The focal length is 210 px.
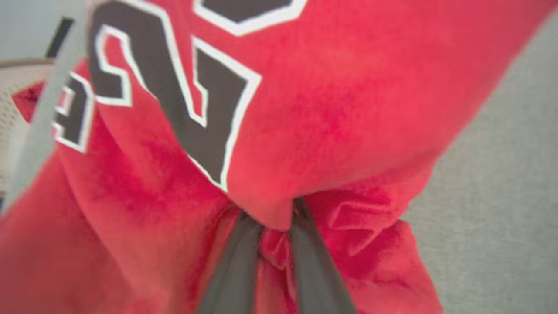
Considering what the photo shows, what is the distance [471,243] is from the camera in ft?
0.51

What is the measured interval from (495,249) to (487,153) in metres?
0.08

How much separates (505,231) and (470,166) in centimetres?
5.5

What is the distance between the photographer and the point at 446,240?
0.508ft

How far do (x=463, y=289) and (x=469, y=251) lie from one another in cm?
2.7

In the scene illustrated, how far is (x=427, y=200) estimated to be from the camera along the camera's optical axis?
0.16 m

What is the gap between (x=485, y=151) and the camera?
0.577 ft

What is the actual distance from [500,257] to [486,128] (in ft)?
0.35

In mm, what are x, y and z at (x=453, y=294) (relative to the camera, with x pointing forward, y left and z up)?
(146, -125, -102)

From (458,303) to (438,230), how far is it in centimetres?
5.2

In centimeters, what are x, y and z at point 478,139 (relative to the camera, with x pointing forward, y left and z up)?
(17.9, -17.3, 1.0)

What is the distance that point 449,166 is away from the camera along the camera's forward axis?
0.556ft

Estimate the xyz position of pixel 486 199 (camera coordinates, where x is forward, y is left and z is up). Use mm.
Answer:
(165, -166, -38)

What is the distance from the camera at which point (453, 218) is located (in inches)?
6.26

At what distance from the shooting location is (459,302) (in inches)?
5.71

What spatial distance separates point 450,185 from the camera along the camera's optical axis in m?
0.17

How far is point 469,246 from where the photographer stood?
6.09 inches
